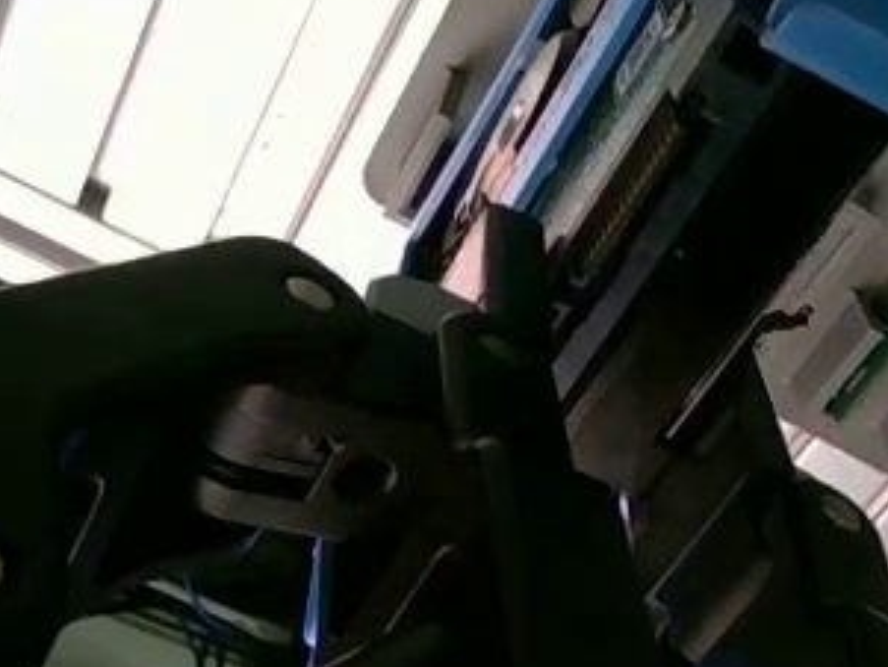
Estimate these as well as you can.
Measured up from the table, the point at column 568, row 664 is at 27.6 centimeters.
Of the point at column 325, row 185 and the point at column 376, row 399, the point at column 325, row 185 is lower.
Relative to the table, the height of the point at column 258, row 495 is 25.0 centimeters.
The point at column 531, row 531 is 26.3 centimeters above the table.
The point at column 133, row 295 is 24.8 centimeters above the table.
